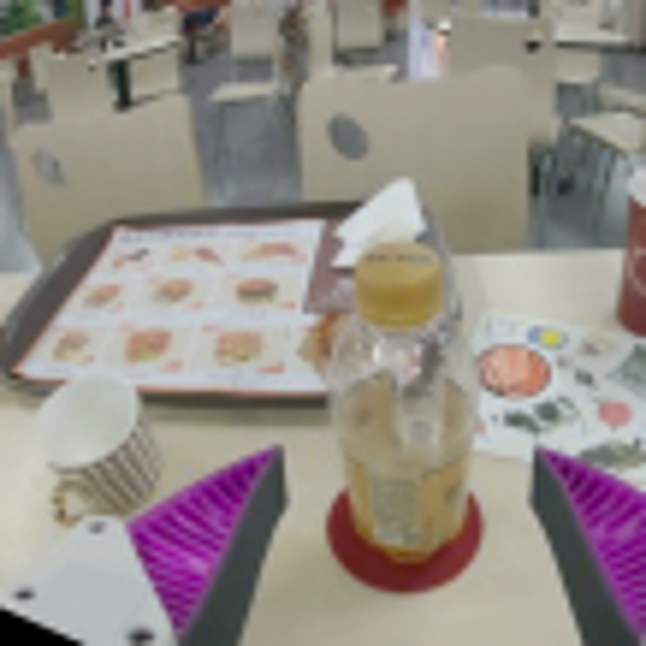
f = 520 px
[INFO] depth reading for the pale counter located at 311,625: 0.242 metres
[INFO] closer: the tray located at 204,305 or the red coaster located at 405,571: the red coaster
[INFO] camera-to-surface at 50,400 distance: 0.316 metres
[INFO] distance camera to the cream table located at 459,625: 0.230 metres
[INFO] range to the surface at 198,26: 5.310 metres
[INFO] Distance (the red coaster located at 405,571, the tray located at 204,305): 0.300 metres
